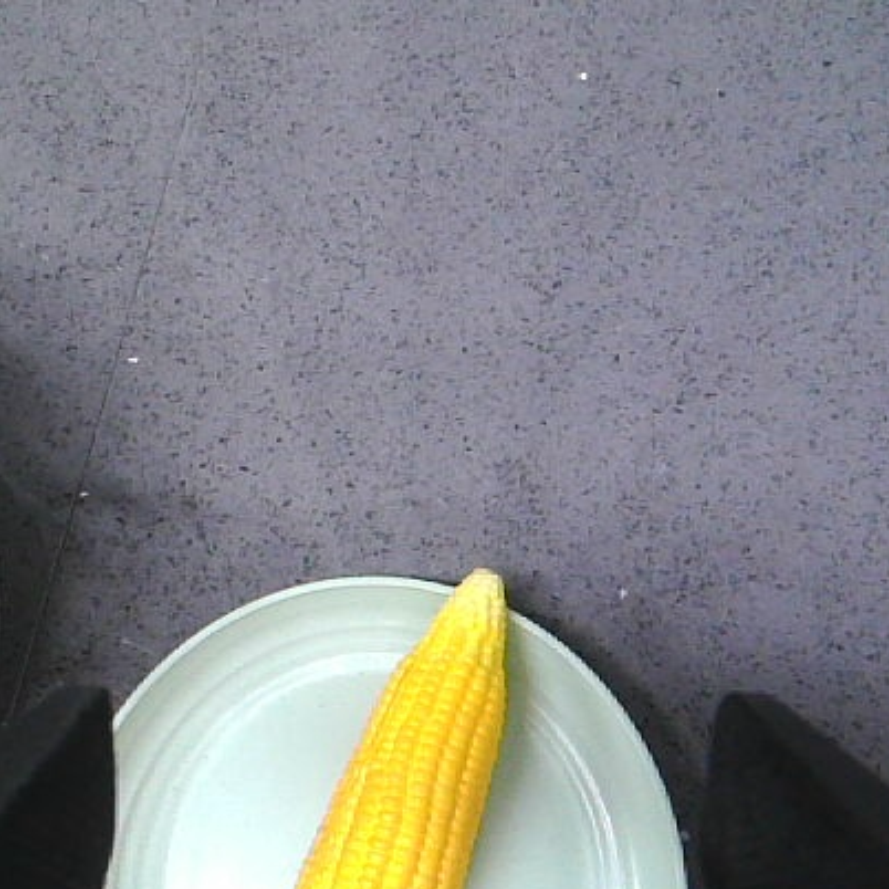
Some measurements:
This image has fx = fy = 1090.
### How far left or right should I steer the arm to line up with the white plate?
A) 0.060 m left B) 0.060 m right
A)

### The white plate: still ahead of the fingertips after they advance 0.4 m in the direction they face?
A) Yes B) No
B)

